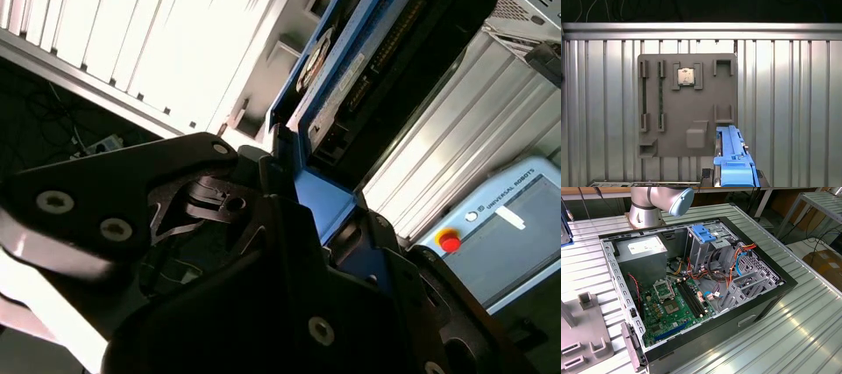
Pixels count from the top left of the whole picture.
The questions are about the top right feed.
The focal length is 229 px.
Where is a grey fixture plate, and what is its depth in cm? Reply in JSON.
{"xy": [670, 122], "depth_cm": 47.5}
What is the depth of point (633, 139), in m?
0.483
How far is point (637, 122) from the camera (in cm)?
48.3
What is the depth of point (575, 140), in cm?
48.2
